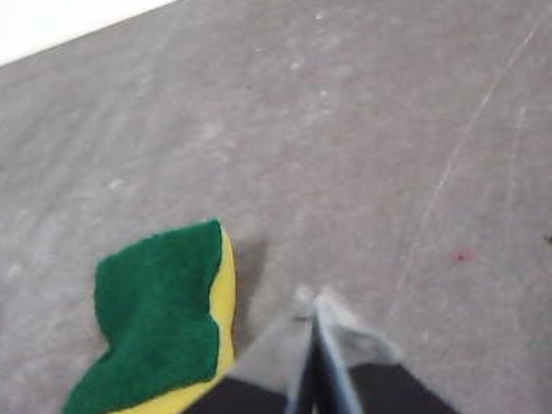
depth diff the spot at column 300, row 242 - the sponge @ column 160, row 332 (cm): 6.5
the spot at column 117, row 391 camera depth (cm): 27.7
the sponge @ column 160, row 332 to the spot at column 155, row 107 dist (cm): 31.3
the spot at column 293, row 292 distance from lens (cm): 32.9
